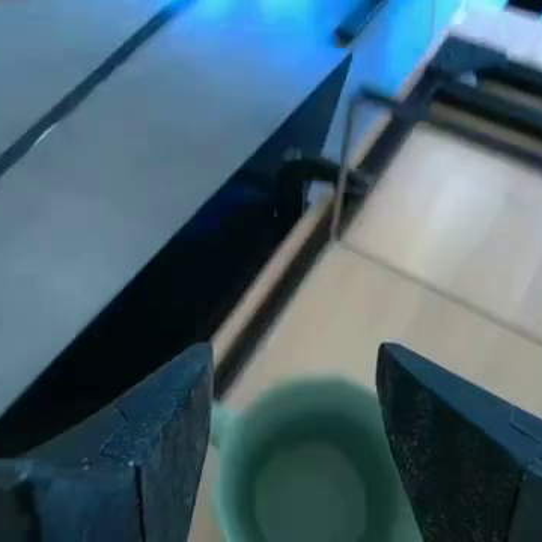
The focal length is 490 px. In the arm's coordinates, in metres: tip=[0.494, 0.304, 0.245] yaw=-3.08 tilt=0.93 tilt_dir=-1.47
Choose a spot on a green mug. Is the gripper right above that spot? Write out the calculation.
Green mug: pixel (319, 422)
Where the gripper would land: (284, 510)
Offset right in the picture ≈ 0.016 m
Offset up in the picture ≈ 0.022 m
Picture right, in the arm's axes = (cos(yaw), sin(yaw)) = (cos(-3.08), sin(-3.08)) = (-0.998, -0.062)
Picture up, in the arm's axes = (-sin(yaw), cos(yaw)) = (0.062, -0.998)
Move = offset right * picture right + offset up * picture up = 0.016 * (-0.998, -0.062) + 0.022 * (0.062, -0.998) = (-0.015, -0.023) m
New position = tip + move = (0.494, 0.304) + (-0.015, -0.023) = (0.479, 0.281) m
Length of the move = sqrt((-0.015)^2 + (-0.023)^2) = 0.027 m
Lined up (within 0.02 m)? 0.027 >= 0.02, so no
